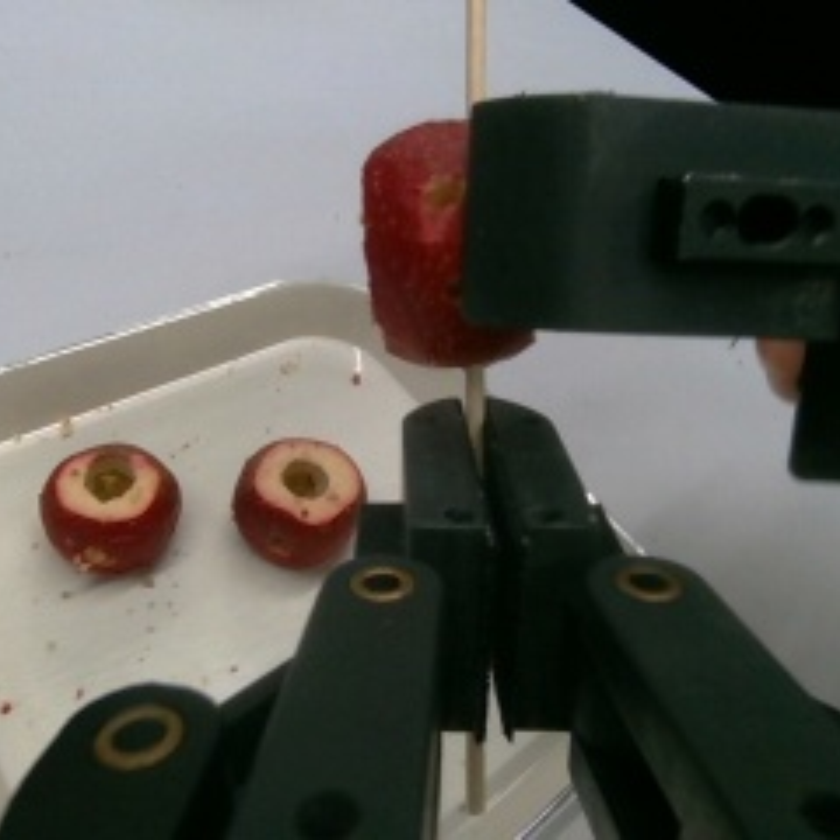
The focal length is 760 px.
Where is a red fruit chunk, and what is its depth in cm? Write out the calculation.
Position in the image: (414, 173)
Opposite edges: (395, 135), (465, 367)
Apparent size = sqrt((465 - 395)^2 + (367 - 135)^2) = 242 px
True size: about 2.5 cm
Distance from the camera = focal length * true size / apparent size = 760 * 2.5 / 242 = 7.9 cm
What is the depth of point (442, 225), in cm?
7.5
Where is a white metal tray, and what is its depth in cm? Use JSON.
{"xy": [12, 638], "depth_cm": 15.7}
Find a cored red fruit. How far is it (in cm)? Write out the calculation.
Position in the image: (302, 488)
Opposite edges: (297, 439), (297, 565)
Apparent size = 565 - 439 = 126 px
True size: about 2.9 cm
Distance from the camera = focal length * true size / apparent size = 760 * 2.9 / 126 = 17.5 cm
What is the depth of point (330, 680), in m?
0.056
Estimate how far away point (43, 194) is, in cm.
25.6
